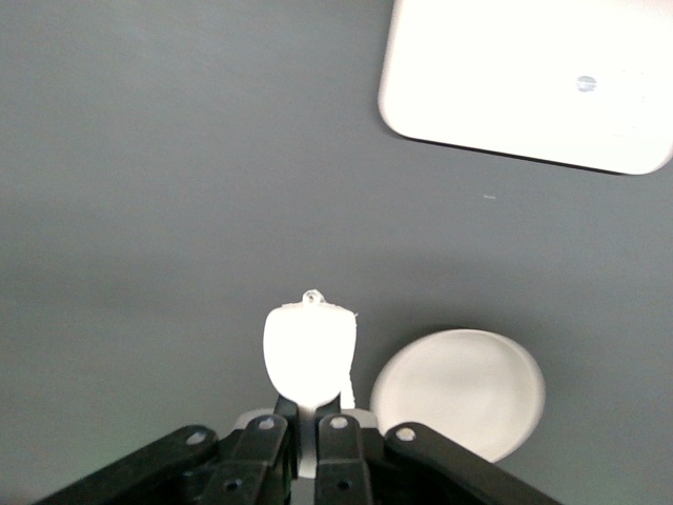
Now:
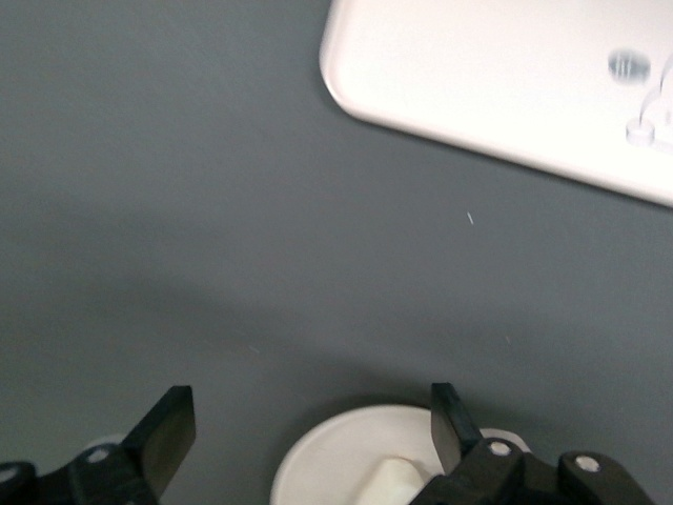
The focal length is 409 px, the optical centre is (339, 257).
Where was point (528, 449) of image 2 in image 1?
[538, 345]
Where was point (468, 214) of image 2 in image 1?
[486, 193]
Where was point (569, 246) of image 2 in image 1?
[554, 206]
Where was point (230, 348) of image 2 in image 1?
hidden
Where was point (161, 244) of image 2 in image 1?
[270, 245]
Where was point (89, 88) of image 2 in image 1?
[203, 138]
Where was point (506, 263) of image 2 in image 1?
[514, 223]
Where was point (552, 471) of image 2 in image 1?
on the gripper
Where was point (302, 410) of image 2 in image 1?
[383, 345]
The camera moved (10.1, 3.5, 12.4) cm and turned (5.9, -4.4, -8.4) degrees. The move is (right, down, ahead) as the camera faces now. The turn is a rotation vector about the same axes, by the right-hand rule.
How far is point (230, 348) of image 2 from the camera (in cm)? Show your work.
Same point in image 1: hidden, so can't triangulate
Depth by eye: about 33.5 cm
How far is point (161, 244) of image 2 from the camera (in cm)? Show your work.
Same point in image 1: (270, 245)
Lens distortion: small
Corrected for the turn = (270, 245) rotated by (-5.9, 4.4, 8.4) degrees = (301, 279)
Shift in x = 301 - 161 = 140 px
Pixels from centre = 301 - 339 = -38 px
Depth = (focal length * move right - pixels from centre * move ahead) / shift = (409 * 10.1 - (-38) * 12.4) / 140 = (4130.9 - (-471.2)) / 140 = 4602.1 / 140 = 32.9 cm
